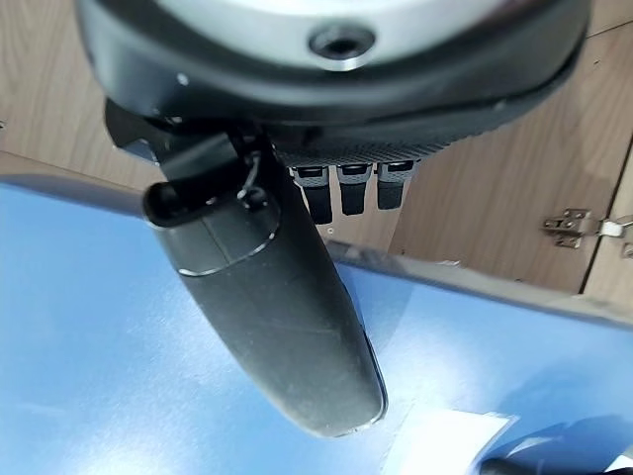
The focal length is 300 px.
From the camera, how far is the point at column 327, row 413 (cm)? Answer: Approx. 8.8 centimetres.
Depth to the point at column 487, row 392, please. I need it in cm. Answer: Approx. 15.4 centimetres.
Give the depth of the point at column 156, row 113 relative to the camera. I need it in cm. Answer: Approx. 5.5 centimetres.
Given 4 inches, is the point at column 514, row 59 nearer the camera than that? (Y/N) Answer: Y.
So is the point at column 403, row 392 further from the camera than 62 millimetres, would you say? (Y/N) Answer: Y.
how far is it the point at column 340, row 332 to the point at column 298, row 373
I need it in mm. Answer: Approx. 15 millimetres.
